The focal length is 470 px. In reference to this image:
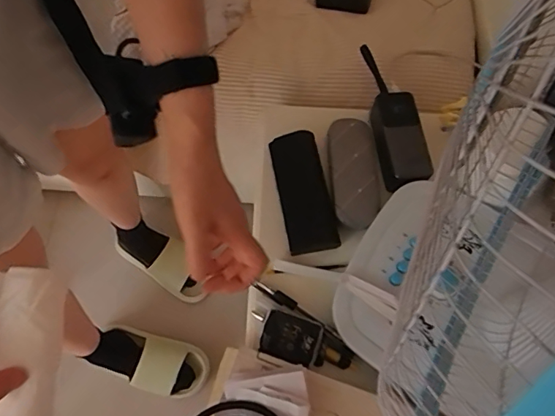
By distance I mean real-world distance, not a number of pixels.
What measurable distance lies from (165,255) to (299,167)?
54.6 centimetres

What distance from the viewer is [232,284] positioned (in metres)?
0.398

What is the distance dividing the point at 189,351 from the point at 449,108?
0.688 metres

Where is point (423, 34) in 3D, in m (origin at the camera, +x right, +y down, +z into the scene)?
(0.233, -0.276, 0.728)

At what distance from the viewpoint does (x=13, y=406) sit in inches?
13.04

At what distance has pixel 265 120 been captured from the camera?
26.49 inches

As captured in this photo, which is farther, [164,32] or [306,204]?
[306,204]

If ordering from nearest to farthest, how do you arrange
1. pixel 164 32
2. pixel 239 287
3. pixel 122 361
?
pixel 164 32
pixel 239 287
pixel 122 361

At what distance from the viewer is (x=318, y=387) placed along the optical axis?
49.7 centimetres

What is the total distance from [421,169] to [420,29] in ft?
0.899

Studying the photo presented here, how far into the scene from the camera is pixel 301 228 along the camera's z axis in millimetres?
597

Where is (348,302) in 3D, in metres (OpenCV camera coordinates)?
(0.081, 0.107, 0.532)

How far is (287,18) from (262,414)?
2.039ft

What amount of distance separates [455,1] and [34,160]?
68.2cm

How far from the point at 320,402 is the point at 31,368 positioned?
277mm

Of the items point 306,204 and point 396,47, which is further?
point 396,47

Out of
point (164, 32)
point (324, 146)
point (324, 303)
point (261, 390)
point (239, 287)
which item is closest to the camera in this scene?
point (164, 32)

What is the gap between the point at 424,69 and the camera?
711 millimetres

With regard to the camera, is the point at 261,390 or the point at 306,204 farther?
the point at 306,204

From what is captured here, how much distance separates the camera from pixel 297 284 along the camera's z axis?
57.9 centimetres

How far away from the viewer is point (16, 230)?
0.531 metres

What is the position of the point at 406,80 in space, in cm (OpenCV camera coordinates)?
(20.0, -19.7, 70.8)

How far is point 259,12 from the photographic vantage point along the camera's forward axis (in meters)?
0.792
